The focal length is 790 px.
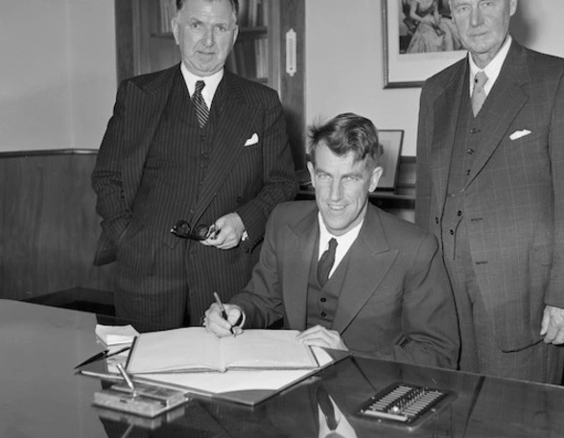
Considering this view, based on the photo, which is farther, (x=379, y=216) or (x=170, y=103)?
(x=170, y=103)

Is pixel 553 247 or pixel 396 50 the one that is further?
pixel 396 50

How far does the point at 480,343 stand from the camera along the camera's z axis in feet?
7.90

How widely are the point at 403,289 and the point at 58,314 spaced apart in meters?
0.99

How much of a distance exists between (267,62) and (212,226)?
260 cm

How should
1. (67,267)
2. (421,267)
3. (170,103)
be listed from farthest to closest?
(67,267), (170,103), (421,267)

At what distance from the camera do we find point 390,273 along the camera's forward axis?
2081mm

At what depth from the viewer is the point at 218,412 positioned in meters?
1.47

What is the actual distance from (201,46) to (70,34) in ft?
11.4

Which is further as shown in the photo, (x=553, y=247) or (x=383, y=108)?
(x=383, y=108)

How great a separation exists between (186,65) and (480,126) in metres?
1.03

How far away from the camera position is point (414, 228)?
2161mm

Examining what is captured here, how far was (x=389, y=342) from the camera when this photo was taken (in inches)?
81.2

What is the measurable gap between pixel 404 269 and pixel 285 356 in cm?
50

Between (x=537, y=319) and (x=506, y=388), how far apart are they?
0.84 metres

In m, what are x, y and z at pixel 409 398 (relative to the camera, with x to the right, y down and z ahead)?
(0.24, 0.34, 1.50)

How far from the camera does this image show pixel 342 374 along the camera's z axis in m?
1.68

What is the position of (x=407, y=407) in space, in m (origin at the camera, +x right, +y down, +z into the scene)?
(0.23, 0.35, 1.46)

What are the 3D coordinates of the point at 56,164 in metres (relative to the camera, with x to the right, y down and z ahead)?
(-1.61, -0.39, 5.71)

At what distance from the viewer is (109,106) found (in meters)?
5.72

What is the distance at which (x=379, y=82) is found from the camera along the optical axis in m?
4.58

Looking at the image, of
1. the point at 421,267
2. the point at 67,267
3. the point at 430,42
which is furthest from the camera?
the point at 67,267

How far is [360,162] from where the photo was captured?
210 cm
